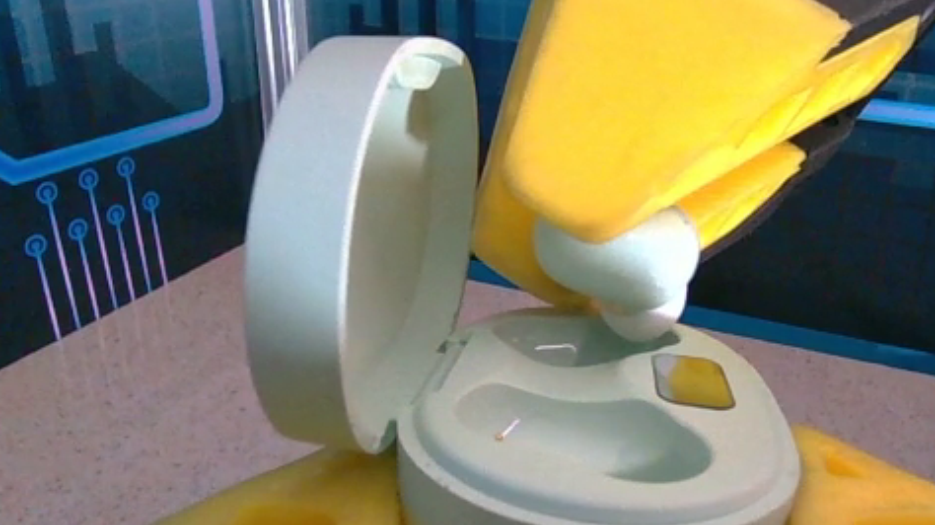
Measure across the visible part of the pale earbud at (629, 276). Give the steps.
Actual span ≈ 1.7 cm
Endpoints: (561, 282), (693, 272)
Apparent span = √((693 − 561)² + (282 − 272)²) = 132 px
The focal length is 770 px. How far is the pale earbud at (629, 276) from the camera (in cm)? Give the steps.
Depth = focal length × actual span ÷ apparent span = 770 × 1.7 ÷ 132 = 9.9 cm
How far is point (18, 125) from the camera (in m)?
0.582
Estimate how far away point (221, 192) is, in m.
0.786
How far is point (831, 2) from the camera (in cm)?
8.6
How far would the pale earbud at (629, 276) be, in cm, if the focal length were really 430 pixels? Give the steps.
Depth = focal length × actual span ÷ apparent span = 430 × 1.7 ÷ 132 = 5.5 cm
